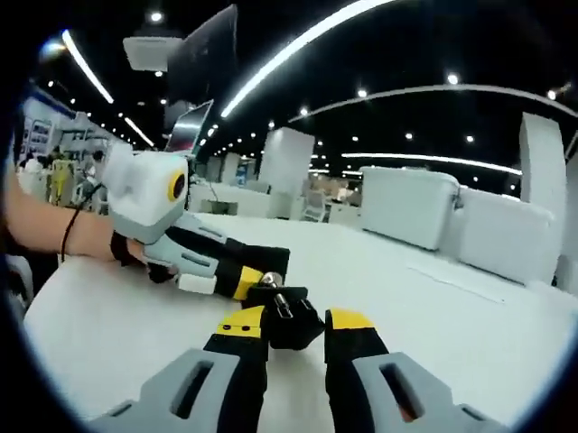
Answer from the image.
The spot at (356, 127) and the spot at (389, 129): distance? Report lengths in feet. A rough figure will do.
about 3 ft
Tell me the distance from the camera to the spot at (255, 139). Report lengths in feet. A rough figure will do.
about 17 ft
What is the distance between the camera and the spot at (303, 217)? Report lengths in feet. A rough figure will do.
about 12 ft
hey which is further back, the knob at (272, 280) or the spot at (367, 304)
the spot at (367, 304)
which is deeper the spot at (356, 127) or the spot at (423, 347)
the spot at (356, 127)
Tell me the distance from the camera to the spot at (389, 129). Report lengths in feet. A rough figure will do.
about 13 ft
